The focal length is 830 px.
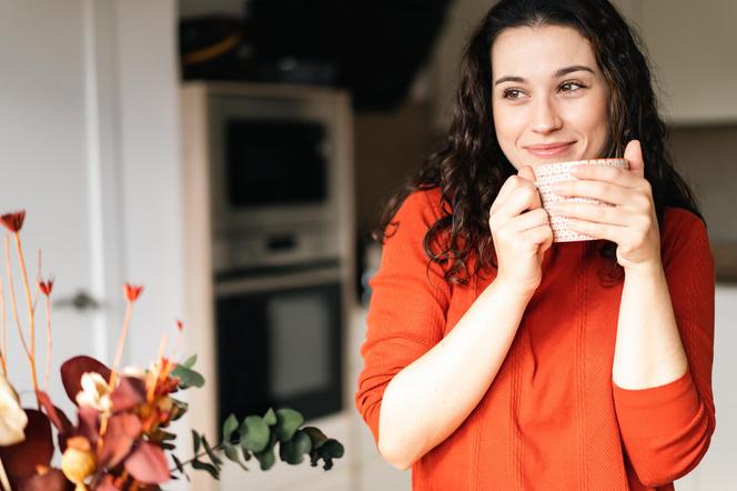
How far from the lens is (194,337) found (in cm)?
255

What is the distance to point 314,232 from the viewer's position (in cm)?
284

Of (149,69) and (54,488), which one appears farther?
(149,69)

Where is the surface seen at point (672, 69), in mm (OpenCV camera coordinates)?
(1017, -590, 2789)

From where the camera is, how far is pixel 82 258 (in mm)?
2318

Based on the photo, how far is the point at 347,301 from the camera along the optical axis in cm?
294

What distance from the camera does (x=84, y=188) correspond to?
7.61ft

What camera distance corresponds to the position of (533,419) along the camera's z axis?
1.01m

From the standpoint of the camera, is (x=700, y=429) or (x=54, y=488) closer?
(x=54, y=488)

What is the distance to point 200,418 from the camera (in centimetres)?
255

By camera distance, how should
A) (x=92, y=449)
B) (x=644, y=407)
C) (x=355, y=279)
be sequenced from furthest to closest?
(x=355, y=279) → (x=644, y=407) → (x=92, y=449)

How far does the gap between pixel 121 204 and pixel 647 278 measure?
5.99 ft

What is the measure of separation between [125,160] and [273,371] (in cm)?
83

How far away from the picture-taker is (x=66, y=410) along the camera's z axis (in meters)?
2.31

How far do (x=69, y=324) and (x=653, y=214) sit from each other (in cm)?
180

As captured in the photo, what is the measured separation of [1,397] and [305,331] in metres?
2.22

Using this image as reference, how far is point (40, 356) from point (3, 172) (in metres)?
0.50

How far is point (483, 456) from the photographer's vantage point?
1008 millimetres

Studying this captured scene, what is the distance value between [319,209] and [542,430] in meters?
1.90

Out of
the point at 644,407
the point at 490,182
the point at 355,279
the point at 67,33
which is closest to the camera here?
the point at 644,407

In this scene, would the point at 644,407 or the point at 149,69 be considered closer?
the point at 644,407

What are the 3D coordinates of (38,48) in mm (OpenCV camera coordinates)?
(-873, -521, 2201)

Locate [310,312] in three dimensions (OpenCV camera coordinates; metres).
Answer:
(-0.20, 0.23, 2.83)
